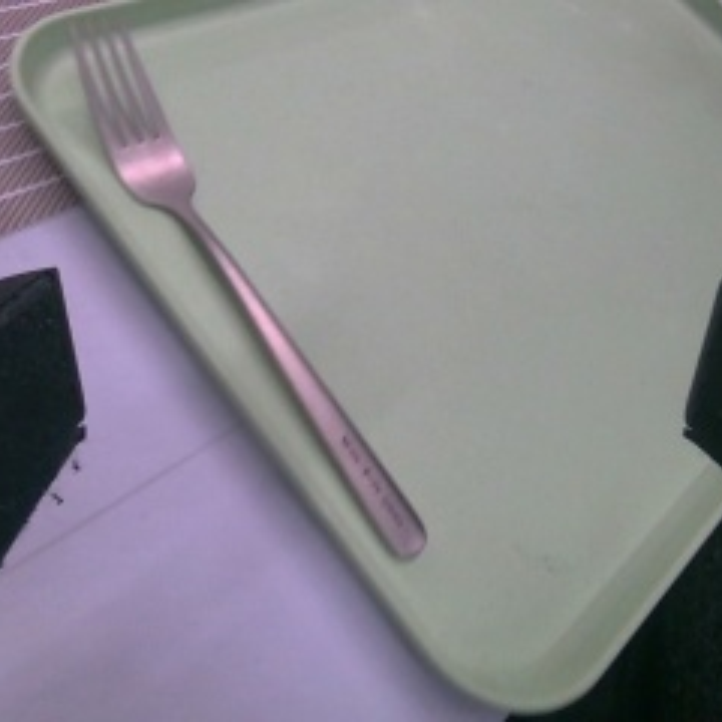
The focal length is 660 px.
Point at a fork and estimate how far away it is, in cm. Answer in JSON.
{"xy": [142, 148], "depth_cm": 22.0}
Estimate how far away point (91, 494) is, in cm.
16.9
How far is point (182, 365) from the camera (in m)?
0.193
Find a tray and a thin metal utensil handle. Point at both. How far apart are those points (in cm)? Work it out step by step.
Tray: at (497, 172), depth ≈ 26.7 cm
Thin metal utensil handle: at (395, 518), depth ≈ 18.7 cm
Gap across the image ≈ 13.2 cm
Depth gap = 26.7 - 18.7 = 8.0 cm
Straight-line distance = sqrt(gap across the image^2 + depth gap^2) = sqrt(13.2^2 + 8.0^2) = 15.4 cm
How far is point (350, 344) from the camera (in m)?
0.210
